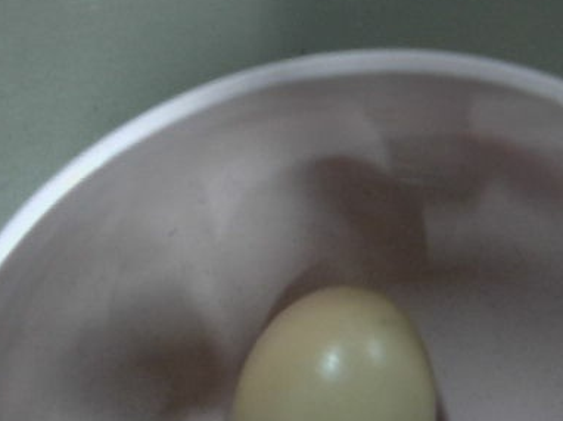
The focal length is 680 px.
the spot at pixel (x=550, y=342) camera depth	15.6 centimeters
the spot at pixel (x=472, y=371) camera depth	16.6 centimeters
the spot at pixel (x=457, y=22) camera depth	16.9 centimeters
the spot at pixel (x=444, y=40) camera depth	16.9 centimeters
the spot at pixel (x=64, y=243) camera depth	11.2 centimeters
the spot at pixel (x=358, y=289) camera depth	14.7 centimeters
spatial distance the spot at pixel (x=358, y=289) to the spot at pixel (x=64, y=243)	6.4 centimeters
